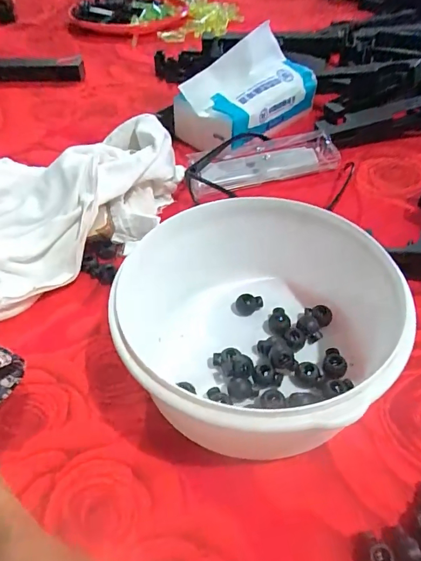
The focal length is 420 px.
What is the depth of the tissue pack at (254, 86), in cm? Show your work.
Edge pixels: (185, 143), (294, 62)
True size ≈ 15.9 cm
Size in the image = √((294 − 185)² + (143 − 62)²) = 136 px
Depth = focal length × true size ÷ size in the image = 420 × 15.9 ÷ 136 = 49.1 cm
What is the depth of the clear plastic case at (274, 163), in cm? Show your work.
Edge pixels: (190, 180), (333, 143)
True size ≈ 15.6 cm
Size in the image = √((333 − 190)² + (180 − 143)²) = 148 px
Depth = focal length × true size ÷ size in the image = 420 × 15.6 ÷ 148 = 44.3 cm
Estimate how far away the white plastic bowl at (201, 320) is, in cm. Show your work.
Edge pixels: (108, 324), (416, 324)
True size ≈ 19.3 cm
Size in the image = 416 − 108 = 308 px
Depth = focal length × true size ÷ size in the image = 420 × 19.3 ÷ 308 = 26.3 cm
